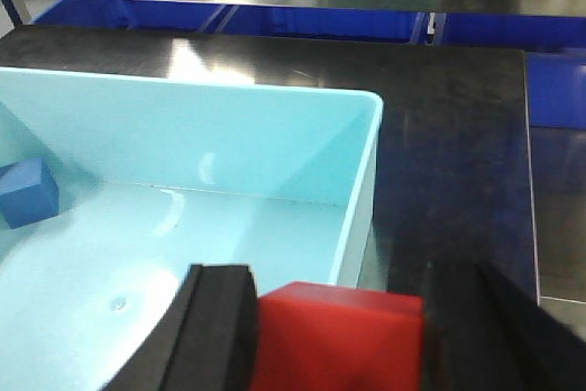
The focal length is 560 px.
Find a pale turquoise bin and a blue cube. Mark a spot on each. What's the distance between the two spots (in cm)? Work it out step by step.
Pale turquoise bin: at (175, 173), depth: about 44.1 cm
Blue cube: at (24, 194), depth: about 41.0 cm
Offset across the image: about 10.2 cm
Depth offset = 44.1 - 41.0 = 3.1 cm
Total distance = sqrt(offset across the image^2 + depth offset^2) = sqrt(10.2^2 + 3.1^2) = 10.7 cm
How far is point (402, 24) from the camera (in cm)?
129.0
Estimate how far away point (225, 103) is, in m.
0.385
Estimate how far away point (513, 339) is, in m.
0.083
